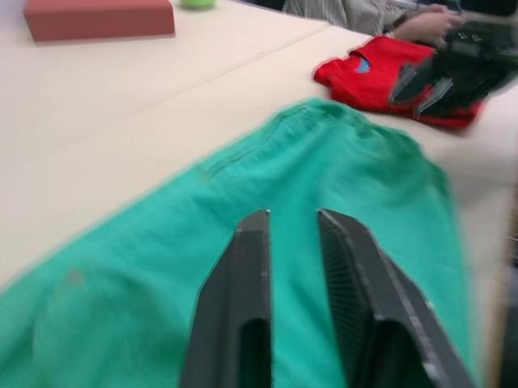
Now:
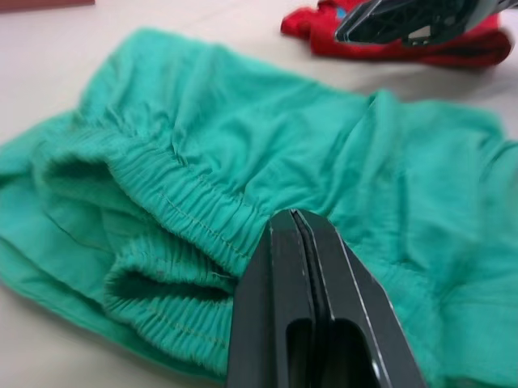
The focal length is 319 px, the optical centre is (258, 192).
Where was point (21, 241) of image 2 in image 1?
[155, 199]
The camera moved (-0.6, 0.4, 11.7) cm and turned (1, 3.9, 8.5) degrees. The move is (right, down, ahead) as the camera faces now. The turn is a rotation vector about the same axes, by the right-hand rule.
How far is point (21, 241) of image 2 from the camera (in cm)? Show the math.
Match in image 1: (155, 199)
Lens distortion: small
Corrected for the turn = (155, 199) rotated by (-1, -3.9, -8.5) degrees = (133, 222)
Shift in x = 133 − 21 = 112 px
Pixels from centre = 133 − 258 = -125 px
Depth = (focal length × move right − pixels from centre × move ahead) ÷ shift = (319 × (-0.6) − (-125) × 11.7) ÷ 112 = (-191.4 − (-1462.5)) ÷ 112 = 1271.1 ÷ 112 = 11.3 cm
